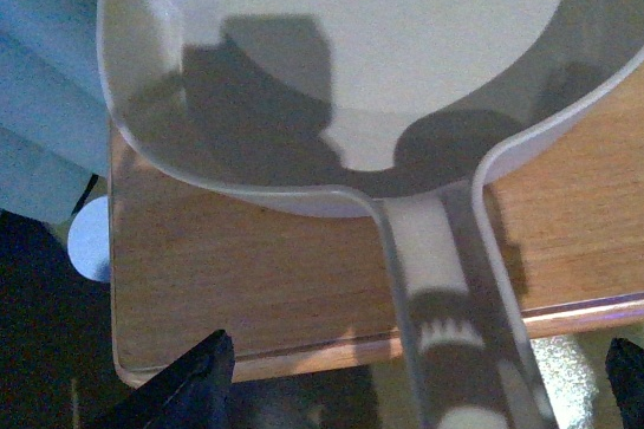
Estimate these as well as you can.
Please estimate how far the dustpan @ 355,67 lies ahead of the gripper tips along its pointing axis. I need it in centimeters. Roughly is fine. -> 16 centimeters.
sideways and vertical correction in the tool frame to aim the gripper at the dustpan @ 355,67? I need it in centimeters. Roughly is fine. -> 2 centimeters left, 3 centimeters up.
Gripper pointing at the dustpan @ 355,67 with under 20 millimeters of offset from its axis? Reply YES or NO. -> NO
